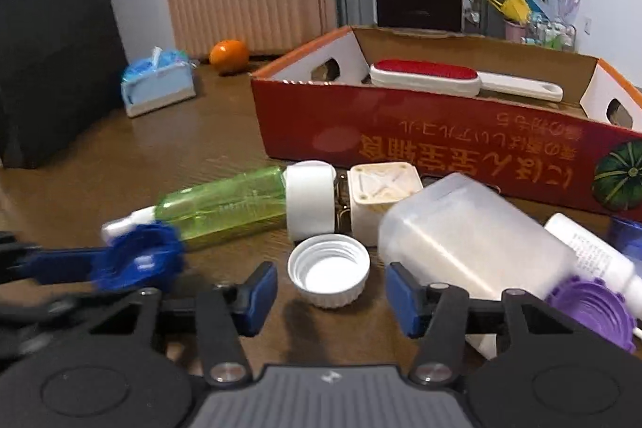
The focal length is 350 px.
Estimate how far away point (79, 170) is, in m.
0.317
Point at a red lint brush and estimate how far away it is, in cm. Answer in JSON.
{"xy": [425, 75], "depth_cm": 36.7}
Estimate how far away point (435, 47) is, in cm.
39.0
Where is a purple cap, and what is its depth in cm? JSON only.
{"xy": [589, 309], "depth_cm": 12.4}
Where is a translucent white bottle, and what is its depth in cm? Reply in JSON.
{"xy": [468, 237], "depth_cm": 14.9}
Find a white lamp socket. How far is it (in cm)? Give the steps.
Position in the image: (310, 200)
Opposite edges: (308, 161), (314, 235)
Apparent size = sqrt((314 - 308)^2 + (235 - 161)^2) = 74 px
Physical size: about 4.2 cm
Depth = focal length * physical size / apparent size = 350 * 4.2 / 74 = 19.9 cm
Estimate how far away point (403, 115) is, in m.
0.222
